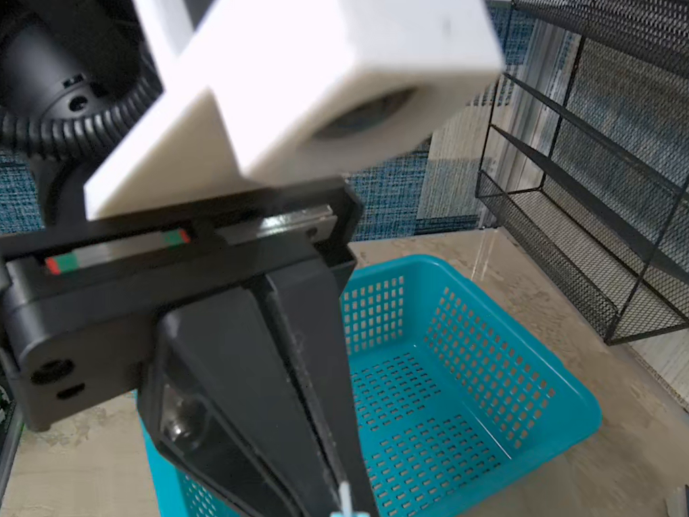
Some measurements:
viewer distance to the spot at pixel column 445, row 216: 88 centimeters.
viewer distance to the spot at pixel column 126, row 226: 10 centimeters.
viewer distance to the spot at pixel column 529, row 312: 65 centimeters.
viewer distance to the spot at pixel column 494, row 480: 32 centimeters.
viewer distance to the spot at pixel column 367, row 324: 54 centimeters.
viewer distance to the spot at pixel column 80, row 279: 9 centimeters.
